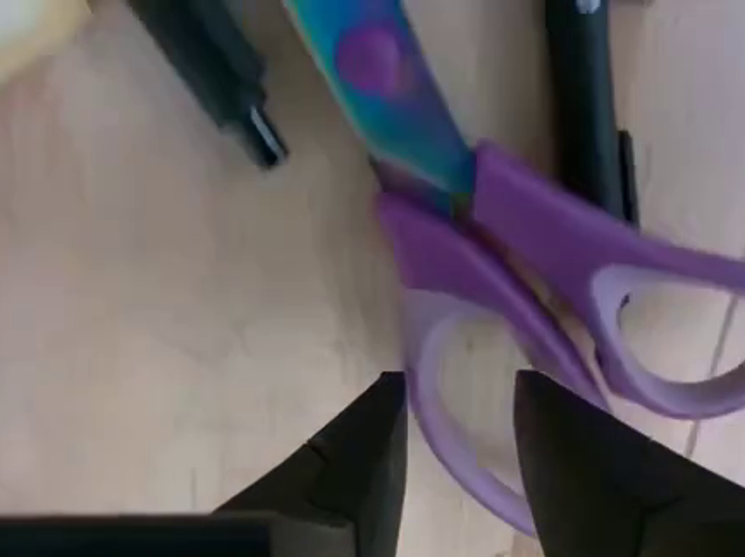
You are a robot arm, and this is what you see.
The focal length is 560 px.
(1) Is the black pen near (591, 140) less than 2 centimetres away from the gripper tips or not? (Y/N)
Solution: N
